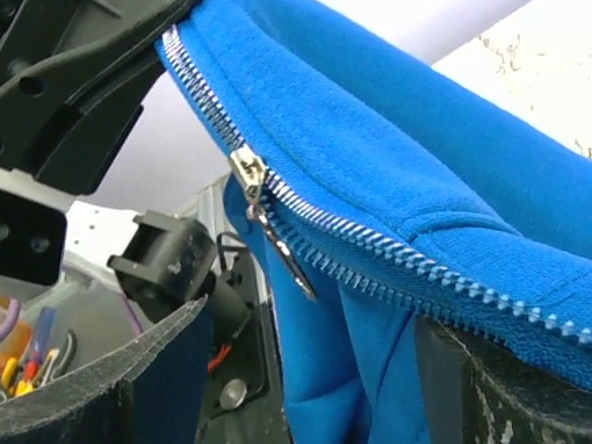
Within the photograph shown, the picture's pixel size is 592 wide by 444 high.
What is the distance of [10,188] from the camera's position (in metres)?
0.243

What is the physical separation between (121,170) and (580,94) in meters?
0.585

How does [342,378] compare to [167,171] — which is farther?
[167,171]

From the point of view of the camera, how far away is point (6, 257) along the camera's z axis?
239 mm

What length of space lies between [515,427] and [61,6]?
21.0 cm

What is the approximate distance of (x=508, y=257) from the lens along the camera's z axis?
0.334ft

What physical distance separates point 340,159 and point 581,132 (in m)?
0.422

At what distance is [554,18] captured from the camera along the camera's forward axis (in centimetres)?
58.7

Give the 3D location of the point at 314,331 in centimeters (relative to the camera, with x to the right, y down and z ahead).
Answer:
(0.6, 3.8, 18.2)

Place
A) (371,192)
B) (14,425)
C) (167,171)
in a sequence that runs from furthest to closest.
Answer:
(167,171), (371,192), (14,425)

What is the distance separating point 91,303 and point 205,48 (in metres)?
0.694

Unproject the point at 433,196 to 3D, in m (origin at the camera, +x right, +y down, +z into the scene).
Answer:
(0.030, -0.006, 0.114)

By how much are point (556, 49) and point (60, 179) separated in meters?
0.523

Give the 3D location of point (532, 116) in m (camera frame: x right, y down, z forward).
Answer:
(0.233, -0.104, 0.512)

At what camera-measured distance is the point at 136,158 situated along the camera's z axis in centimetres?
75.6

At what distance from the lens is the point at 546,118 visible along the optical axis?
1.633ft

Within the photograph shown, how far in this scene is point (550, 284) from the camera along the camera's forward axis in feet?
0.314

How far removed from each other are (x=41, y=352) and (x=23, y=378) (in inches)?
1.71

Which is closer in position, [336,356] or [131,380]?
[131,380]

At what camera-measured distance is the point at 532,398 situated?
7.6 cm

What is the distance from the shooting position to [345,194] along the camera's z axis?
120 millimetres

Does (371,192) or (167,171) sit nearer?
(371,192)

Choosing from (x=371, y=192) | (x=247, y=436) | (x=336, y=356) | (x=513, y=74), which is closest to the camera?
(x=371, y=192)
